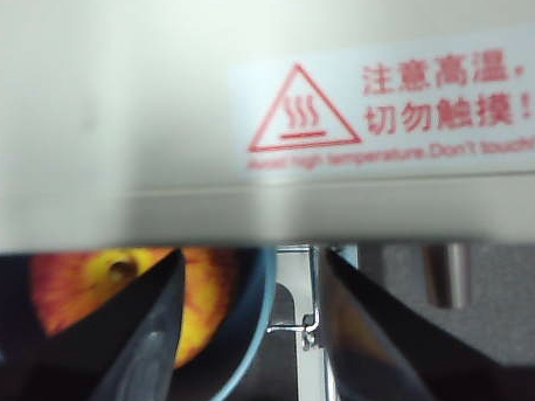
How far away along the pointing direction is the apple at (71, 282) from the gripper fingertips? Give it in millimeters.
33 millimetres
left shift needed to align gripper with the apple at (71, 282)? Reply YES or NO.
YES
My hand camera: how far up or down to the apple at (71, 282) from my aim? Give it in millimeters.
28 millimetres down
